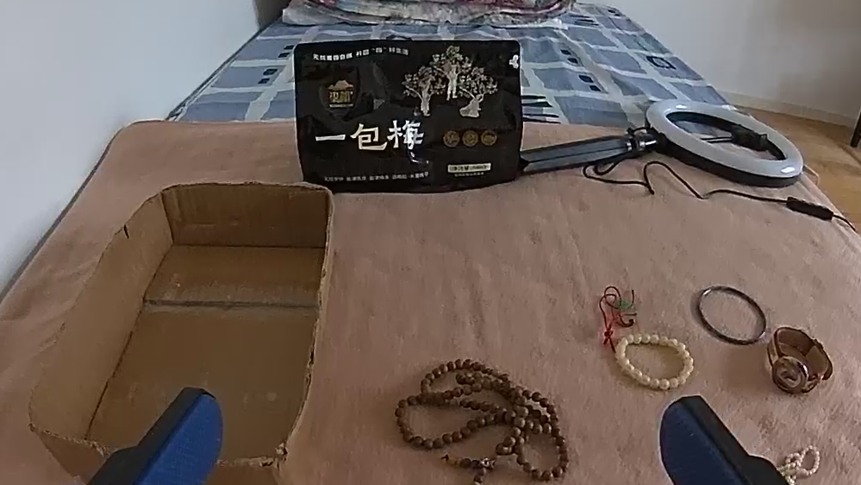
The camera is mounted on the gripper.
If the cardboard box at column 206, row 294 were pushed directly toward the centre of the photo, which way would it move in the image, left or right?
right
Turned upside down by a half turn, would the image show the cardboard box at column 206, row 294 in its left half?
no
